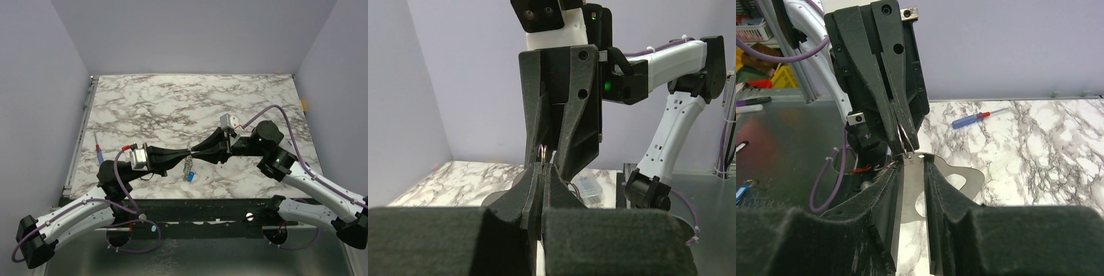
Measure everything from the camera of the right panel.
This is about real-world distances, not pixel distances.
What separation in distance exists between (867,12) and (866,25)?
1.0 centimetres

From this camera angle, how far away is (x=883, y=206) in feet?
0.305

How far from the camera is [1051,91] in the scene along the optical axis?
781 millimetres

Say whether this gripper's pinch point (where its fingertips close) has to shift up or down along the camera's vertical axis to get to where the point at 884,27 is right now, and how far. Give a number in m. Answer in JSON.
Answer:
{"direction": "up", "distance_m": 0.105}

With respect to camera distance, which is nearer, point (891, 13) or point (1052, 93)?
point (891, 13)

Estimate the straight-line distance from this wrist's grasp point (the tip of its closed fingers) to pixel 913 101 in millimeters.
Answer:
80

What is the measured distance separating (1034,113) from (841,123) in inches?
23.09

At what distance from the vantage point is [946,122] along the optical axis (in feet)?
2.199

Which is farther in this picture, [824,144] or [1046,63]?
[1046,63]

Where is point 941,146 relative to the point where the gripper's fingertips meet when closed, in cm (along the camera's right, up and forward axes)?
(5.7, 0.0, 45.6)

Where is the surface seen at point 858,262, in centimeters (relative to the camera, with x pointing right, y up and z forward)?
(-1.8, -3.4, 6.3)

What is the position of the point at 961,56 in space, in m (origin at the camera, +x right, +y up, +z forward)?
(0.120, 0.254, 0.685)

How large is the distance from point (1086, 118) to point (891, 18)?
27.94 inches

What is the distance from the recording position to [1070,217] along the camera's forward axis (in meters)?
0.032

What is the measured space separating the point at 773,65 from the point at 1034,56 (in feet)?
6.957

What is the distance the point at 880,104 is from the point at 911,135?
0.030m

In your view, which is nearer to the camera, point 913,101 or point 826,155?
point 913,101

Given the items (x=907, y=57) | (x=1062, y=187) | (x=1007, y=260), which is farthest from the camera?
(x=1062, y=187)

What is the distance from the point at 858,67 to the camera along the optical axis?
0.539ft

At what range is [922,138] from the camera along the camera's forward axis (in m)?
0.628

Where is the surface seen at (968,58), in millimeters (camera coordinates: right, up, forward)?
(142, 251, 688)

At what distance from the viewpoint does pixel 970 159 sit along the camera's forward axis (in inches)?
22.51

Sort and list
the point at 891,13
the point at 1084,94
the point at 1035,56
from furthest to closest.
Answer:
the point at 1084,94 → the point at 1035,56 → the point at 891,13

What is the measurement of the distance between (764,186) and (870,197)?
1.900 feet

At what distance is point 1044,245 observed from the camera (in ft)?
0.096

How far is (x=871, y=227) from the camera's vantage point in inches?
2.90

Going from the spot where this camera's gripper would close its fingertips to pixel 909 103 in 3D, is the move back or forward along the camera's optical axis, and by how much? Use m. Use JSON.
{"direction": "forward", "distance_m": 0.059}
